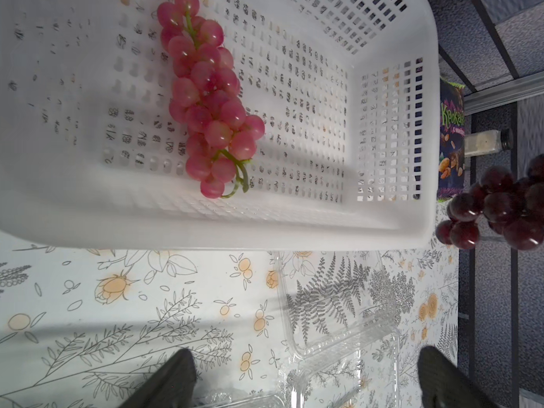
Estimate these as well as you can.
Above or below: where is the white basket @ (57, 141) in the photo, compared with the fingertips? Above.
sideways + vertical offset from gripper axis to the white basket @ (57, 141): 16.1cm left; 4.8cm up.
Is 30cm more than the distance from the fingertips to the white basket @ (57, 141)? Yes.
